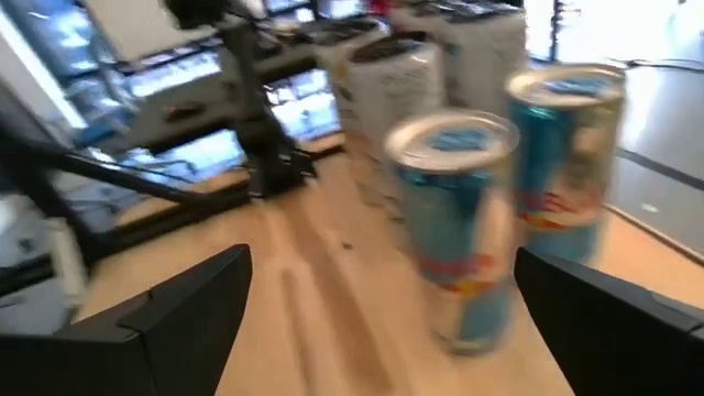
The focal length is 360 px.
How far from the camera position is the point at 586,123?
0.155 meters

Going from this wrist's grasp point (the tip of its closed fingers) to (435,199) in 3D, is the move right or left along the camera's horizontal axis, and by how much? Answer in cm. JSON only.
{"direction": "right", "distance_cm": 2.1}

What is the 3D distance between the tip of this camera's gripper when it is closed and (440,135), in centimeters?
7.5

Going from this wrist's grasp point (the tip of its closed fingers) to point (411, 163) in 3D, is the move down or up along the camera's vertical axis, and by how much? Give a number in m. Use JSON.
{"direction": "up", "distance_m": 0.033}

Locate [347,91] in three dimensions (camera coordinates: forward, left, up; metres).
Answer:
(0.283, 0.010, 0.084)

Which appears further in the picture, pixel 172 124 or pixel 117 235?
pixel 172 124

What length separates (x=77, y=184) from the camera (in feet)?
2.022

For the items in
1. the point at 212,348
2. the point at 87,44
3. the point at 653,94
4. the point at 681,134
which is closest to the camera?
the point at 212,348

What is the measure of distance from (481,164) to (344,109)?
0.178m

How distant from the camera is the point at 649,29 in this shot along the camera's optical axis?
9.752ft

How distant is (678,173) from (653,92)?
0.911 metres

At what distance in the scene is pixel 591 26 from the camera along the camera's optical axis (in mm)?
3139

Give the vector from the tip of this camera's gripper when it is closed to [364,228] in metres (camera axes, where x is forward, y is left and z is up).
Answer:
(0.454, 0.003, -0.028)

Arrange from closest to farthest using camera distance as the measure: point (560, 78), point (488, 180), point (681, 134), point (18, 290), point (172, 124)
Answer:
point (488, 180), point (560, 78), point (18, 290), point (172, 124), point (681, 134)

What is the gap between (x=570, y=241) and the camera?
195mm

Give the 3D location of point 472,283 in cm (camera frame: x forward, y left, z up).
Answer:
(17.3, -5.5, -4.1)

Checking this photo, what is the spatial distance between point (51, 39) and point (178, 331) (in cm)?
392.7

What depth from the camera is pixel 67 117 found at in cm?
288.3

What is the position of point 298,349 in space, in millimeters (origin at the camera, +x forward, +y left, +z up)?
(413, 71, -175)

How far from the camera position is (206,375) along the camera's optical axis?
0.262ft

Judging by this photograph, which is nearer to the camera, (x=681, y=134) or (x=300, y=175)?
(x=300, y=175)

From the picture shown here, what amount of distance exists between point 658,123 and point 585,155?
7.959 ft

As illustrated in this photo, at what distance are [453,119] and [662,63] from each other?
3.284 metres

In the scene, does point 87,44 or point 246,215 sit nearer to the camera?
point 246,215

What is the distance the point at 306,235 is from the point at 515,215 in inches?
16.42

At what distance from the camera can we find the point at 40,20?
9.098 feet

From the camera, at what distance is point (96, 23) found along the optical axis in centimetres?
268.2
